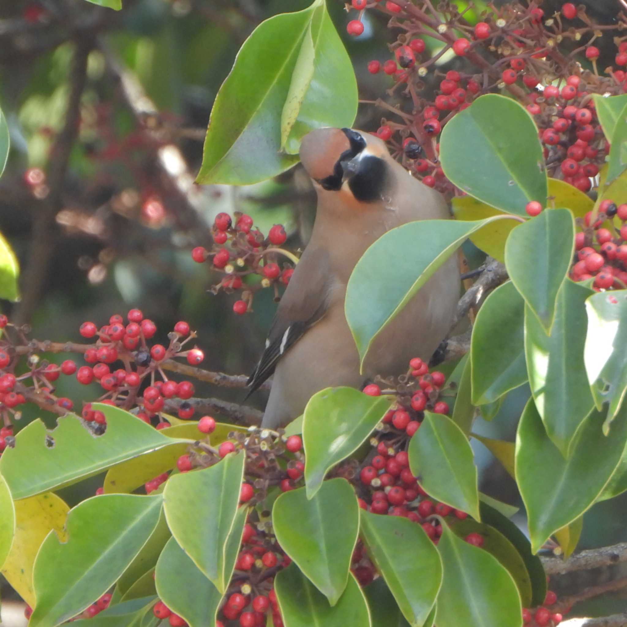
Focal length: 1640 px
how far is it the spot at pixel (287, 446) to the bird at (330, 265)
I'd say 21.9 cm.
If I'm looking through this camera, how far away is the bird?
The camera is 80.9 cm from the bird.
distance camera the berry cluster at (245, 257)
Roughly 72.4 cm.
Is the spot at pixel (573, 411) more distant from the camera than 41 cm? Return a boolean.
true
What's the distance from my viewpoint to the spot at pixel (179, 290)?
The depth is 107.5 cm.
Measure the straight-line distance from the spot at pixel (179, 290) to the berry cluster at (245, 257).
That's roughly 35.6 cm.
how far away is the spot at pixel (167, 47) from the spot at pixel (573, 411)
Approximately 53.6 cm.
